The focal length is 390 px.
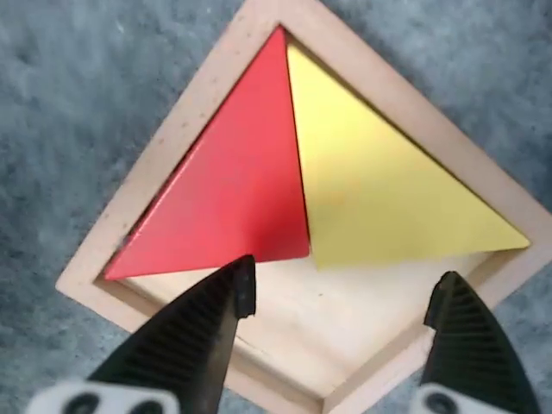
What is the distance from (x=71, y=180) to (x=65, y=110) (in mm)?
23

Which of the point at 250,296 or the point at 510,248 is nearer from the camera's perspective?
the point at 250,296

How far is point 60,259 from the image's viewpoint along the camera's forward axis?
0.14m

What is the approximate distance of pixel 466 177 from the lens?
0.12 metres

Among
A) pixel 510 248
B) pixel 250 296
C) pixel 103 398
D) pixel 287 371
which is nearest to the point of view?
pixel 103 398

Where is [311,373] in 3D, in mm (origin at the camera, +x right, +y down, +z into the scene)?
(11, 67, 158)

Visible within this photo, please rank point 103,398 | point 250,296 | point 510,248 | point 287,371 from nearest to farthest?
point 103,398 → point 250,296 → point 510,248 → point 287,371

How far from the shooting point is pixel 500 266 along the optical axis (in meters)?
0.13

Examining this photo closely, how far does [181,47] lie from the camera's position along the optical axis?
4.67 inches

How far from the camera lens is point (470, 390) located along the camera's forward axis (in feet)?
0.25

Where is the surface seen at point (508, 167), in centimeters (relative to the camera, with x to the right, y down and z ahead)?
(7.2, -1.3, 12.6)

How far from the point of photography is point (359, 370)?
0.16 m

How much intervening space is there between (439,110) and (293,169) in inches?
1.88

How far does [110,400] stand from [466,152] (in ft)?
0.37

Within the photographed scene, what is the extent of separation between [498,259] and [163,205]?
11.6 cm

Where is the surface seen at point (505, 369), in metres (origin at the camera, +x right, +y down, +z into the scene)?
(0.046, 0.034, 0.081)

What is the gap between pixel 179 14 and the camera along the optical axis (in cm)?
11.5

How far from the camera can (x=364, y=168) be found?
12.0 centimetres

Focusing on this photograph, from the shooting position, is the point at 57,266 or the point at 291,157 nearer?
the point at 291,157

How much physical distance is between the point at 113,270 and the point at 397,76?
4.39 inches

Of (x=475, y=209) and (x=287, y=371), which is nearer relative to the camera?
(x=475, y=209)

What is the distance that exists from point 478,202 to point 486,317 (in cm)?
4.2

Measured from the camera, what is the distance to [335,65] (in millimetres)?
111
